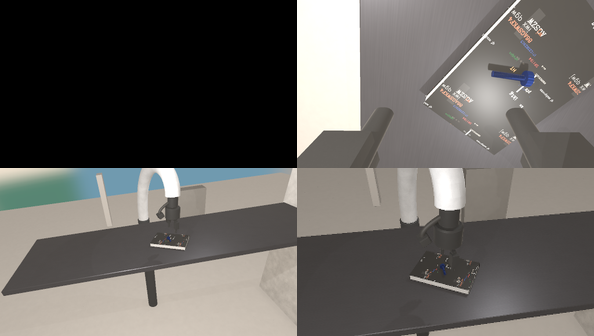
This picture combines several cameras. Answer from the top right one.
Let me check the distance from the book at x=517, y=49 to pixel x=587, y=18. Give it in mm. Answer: Roughly 78 millimetres.
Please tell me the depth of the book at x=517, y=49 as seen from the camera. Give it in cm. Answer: 19.5 centimetres.
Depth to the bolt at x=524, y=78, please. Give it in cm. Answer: 19.6 centimetres from the camera.
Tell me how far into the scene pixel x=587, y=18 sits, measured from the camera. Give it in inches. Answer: Estimated at 7.1 inches.
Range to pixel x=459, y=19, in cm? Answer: Roughly 20.2 centimetres from the viewpoint.
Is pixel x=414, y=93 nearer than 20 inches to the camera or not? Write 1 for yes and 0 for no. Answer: 1
